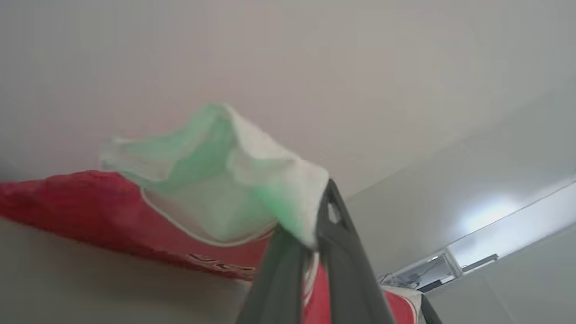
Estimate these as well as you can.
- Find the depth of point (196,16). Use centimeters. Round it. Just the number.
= 26
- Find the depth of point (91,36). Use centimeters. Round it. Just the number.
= 25
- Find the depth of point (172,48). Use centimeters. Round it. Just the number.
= 28
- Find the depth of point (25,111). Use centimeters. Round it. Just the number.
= 29
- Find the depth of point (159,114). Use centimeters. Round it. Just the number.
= 33
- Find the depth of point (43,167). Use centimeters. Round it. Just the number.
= 34
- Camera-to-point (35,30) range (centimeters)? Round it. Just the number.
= 24
